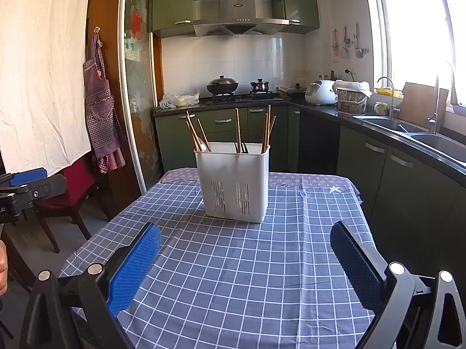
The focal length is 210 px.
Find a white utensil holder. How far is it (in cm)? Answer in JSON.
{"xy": [234, 180], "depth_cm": 40.2}
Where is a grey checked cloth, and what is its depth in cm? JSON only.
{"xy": [238, 302], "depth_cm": 26.0}
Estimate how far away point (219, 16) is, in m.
1.730
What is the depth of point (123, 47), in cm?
103.2
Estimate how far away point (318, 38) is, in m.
1.880
